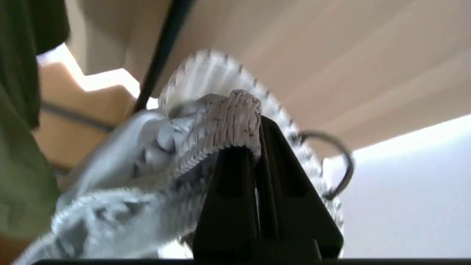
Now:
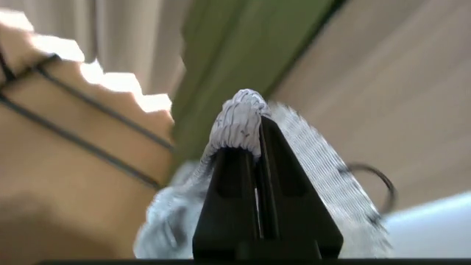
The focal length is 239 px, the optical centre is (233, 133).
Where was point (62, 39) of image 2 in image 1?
out of view
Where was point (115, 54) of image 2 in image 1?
out of view
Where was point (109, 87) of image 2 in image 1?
out of view
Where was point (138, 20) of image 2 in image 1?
out of view
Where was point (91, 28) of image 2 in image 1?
out of view
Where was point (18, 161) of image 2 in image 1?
out of view
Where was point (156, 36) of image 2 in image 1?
out of view
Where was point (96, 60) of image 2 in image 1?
out of view
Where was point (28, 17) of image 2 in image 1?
out of view
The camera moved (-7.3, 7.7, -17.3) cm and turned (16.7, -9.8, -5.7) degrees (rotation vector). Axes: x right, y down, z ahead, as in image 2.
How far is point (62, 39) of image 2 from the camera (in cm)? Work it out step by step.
In image 1: out of view, so can't triangulate
Depth ≈ 87.8 cm
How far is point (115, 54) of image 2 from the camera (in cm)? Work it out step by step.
In image 1: out of view, so can't triangulate
Depth ≈ 87.3 cm
